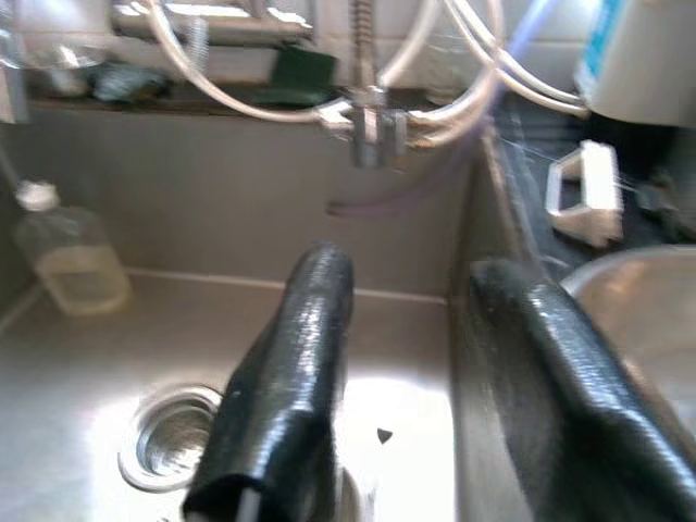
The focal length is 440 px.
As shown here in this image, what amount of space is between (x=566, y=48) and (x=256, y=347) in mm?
423

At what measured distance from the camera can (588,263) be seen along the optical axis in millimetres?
221

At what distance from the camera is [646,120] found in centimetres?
28.6

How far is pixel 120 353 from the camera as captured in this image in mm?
484

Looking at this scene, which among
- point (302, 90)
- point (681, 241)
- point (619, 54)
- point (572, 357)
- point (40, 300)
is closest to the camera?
point (572, 357)

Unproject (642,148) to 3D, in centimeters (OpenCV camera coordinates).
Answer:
(20.4, -7.7, 29.8)

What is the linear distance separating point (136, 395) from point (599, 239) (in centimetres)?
44.1

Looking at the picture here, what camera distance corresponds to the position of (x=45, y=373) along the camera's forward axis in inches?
18.28

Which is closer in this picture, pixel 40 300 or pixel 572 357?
pixel 572 357

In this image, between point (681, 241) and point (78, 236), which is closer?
point (681, 241)

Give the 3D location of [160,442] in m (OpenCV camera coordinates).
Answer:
(-0.183, 0.179, 0.420)

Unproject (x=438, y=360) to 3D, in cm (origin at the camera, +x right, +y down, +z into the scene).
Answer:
(9.8, 11.0, 46.8)

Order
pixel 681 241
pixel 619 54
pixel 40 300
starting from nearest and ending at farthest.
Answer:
1. pixel 681 241
2. pixel 619 54
3. pixel 40 300

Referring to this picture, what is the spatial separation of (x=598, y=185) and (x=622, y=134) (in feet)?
0.32

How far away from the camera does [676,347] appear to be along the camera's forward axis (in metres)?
0.15

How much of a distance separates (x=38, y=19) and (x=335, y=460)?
571 mm

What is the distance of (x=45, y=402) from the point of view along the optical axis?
43.8 cm

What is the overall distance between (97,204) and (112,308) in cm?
12.7

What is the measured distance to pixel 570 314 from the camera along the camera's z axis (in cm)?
6.7

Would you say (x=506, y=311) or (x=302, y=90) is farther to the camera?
(x=302, y=90)

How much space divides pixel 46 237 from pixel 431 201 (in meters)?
0.40

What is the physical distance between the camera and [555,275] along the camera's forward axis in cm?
21.8

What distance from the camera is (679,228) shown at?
9.04 inches
